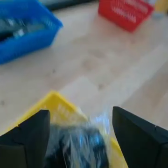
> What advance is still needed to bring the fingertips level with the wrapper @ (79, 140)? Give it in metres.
That'd be 0.048 m.
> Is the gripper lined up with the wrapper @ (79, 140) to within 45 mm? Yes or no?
no
